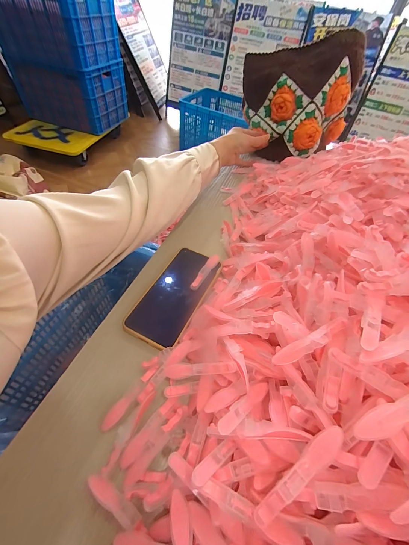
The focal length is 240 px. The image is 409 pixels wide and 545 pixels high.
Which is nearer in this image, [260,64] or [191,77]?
[260,64]

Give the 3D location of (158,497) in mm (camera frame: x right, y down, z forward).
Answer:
(-36, 179, 191)

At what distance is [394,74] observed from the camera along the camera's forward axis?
5.130 ft

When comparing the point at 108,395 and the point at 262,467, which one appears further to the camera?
the point at 108,395

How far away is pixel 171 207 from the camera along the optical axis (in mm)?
348

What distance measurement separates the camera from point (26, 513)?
202 millimetres

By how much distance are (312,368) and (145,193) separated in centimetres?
28.1

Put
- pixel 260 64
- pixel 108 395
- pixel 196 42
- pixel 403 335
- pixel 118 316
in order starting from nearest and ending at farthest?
1. pixel 403 335
2. pixel 108 395
3. pixel 118 316
4. pixel 260 64
5. pixel 196 42

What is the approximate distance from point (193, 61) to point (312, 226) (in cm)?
257.4

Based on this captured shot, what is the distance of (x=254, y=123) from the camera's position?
0.574 meters

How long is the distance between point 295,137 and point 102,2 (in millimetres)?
1804

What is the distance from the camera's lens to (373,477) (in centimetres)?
15.0

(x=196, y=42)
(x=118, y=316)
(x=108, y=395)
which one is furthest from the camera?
(x=196, y=42)

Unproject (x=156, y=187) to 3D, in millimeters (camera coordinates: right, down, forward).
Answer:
(-65, -114, 322)

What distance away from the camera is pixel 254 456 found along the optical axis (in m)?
0.180

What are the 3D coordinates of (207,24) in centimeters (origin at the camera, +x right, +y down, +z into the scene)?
(2.3, -202.1, 195.5)

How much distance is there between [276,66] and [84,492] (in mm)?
753

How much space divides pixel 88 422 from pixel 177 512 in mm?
121

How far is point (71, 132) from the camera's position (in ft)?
5.861

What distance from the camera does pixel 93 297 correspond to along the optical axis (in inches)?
35.11

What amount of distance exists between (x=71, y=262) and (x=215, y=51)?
2.618 metres

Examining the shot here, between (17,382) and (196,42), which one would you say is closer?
(17,382)

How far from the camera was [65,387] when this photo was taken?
0.260 metres
